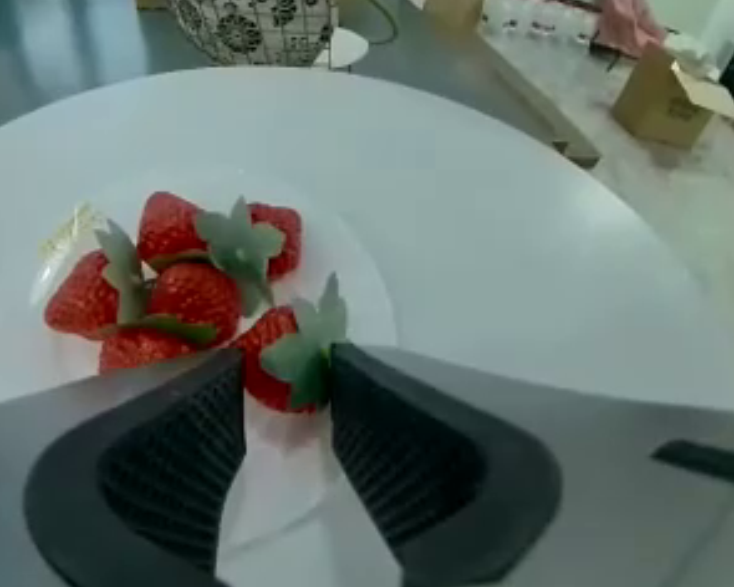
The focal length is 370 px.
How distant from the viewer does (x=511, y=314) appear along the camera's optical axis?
19.6 cm

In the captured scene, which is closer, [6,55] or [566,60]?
[6,55]

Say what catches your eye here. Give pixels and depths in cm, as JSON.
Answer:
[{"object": "small pale round plate", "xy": [384, 299], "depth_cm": 19.0}, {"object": "round white desk", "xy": [548, 252], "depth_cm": 21.5}]

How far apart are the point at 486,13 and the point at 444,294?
3.617 metres

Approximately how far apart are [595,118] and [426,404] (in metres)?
3.269

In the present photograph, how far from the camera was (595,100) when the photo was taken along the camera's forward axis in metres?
2.701

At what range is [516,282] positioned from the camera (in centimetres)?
20.5

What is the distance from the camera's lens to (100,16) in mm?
1494

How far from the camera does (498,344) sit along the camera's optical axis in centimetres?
18.7

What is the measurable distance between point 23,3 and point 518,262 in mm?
3222

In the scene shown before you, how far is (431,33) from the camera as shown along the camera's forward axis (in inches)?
89.10

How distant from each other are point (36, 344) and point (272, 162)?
163 millimetres

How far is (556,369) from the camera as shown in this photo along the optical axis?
0.603ft

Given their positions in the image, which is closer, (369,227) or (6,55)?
(369,227)

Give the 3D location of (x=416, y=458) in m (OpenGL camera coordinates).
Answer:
(0.011, -0.034, -0.081)

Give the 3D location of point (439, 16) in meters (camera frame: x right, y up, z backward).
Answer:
(0.710, 2.201, -2.572)

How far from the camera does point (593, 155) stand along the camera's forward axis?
6.555ft

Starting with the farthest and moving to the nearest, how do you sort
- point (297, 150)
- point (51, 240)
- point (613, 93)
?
point (613, 93)
point (297, 150)
point (51, 240)
